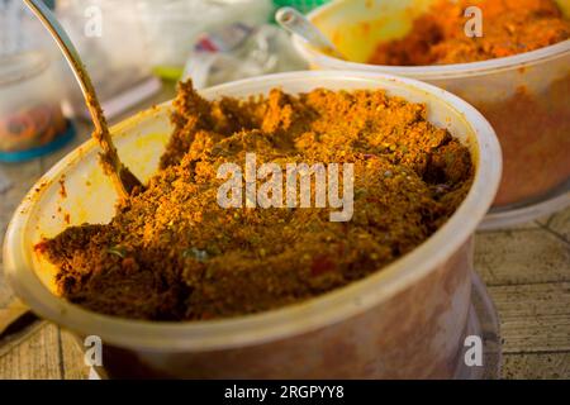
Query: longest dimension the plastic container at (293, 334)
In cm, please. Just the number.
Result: 23.0
